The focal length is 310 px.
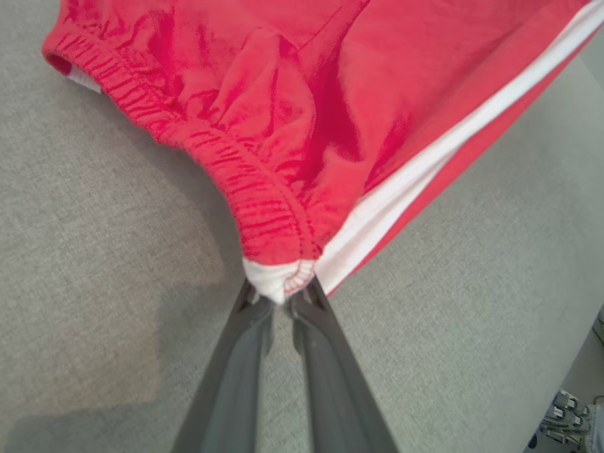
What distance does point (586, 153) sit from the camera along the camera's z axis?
1.113 ft

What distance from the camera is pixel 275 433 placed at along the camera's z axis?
146 millimetres

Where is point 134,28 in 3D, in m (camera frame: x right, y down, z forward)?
(-0.079, -0.094, 0.138)

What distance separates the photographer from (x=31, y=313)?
124 millimetres

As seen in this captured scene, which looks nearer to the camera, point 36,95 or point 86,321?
point 86,321

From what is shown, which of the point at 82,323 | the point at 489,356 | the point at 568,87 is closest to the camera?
the point at 82,323

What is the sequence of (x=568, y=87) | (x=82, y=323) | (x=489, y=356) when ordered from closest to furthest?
(x=82, y=323) < (x=489, y=356) < (x=568, y=87)

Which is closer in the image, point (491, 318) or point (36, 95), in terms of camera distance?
point (36, 95)

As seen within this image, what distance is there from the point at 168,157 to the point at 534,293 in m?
0.281

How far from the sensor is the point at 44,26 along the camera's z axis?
6.88 inches

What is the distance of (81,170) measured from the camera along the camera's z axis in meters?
0.149

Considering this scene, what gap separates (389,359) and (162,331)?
4.84 inches

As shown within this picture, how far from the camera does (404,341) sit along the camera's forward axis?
7.32 inches

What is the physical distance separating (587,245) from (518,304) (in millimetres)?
135

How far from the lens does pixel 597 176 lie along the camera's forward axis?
0.338 meters

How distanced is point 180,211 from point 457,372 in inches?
7.55

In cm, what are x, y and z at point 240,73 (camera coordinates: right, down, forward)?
(-2.8, -6.8, 13.5)

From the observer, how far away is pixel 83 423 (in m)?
0.120

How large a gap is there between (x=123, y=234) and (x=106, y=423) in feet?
0.266

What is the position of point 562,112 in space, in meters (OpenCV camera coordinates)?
(0.290, -0.127, 0.343)

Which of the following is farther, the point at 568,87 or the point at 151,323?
the point at 568,87

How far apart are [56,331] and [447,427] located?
0.213 meters

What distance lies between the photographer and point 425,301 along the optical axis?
0.199 meters
